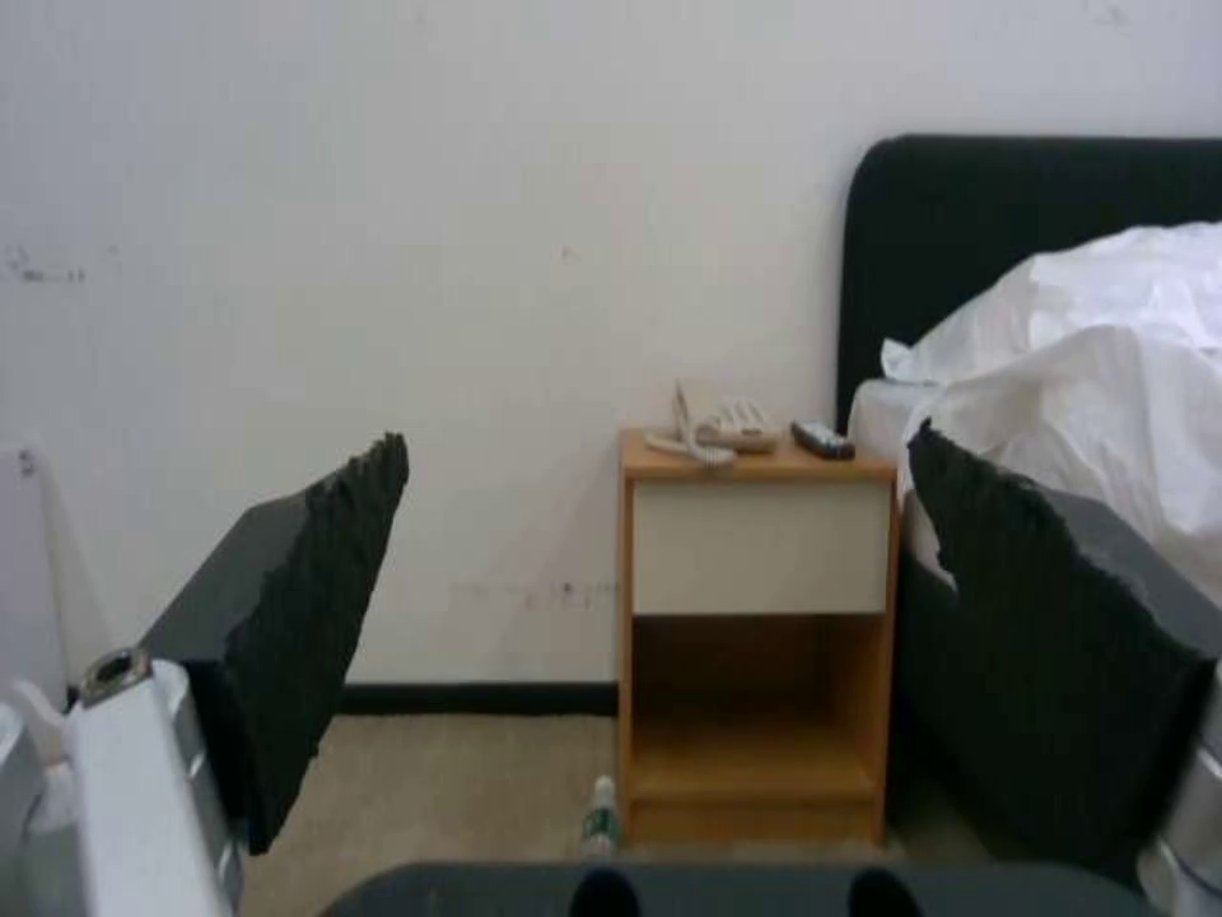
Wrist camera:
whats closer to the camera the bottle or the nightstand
the bottle
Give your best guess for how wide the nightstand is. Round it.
42 cm
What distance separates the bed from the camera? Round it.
61 cm
